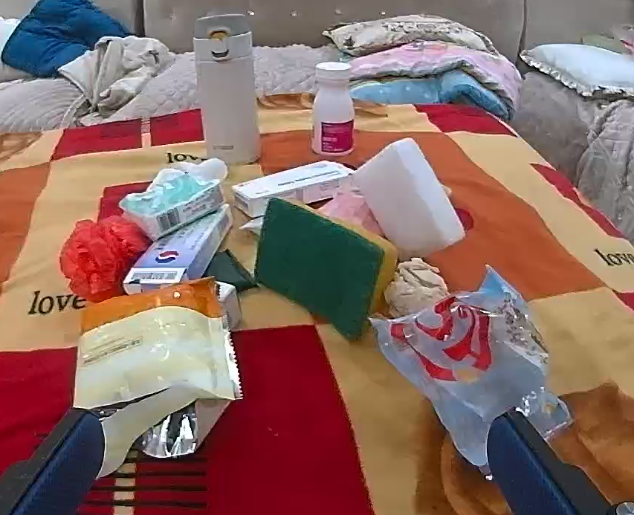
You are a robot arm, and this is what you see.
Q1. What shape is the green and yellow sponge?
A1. It is a flat rectangular block.

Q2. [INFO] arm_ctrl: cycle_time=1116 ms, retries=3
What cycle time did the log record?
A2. The log recorded a cycle time of 1116 ms.

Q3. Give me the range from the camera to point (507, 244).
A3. 0.392 m

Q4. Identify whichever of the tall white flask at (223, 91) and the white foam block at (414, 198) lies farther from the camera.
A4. the tall white flask

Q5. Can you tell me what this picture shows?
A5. A gripper reaches toward a pile of household items, including sponges, packets, boxes and bottles, on a colorful patchwork-patterned cloth with sofas and cushions behind.

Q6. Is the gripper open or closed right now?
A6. It's open.

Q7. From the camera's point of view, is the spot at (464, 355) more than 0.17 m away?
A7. yes

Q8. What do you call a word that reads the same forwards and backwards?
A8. It is called a palindrome.

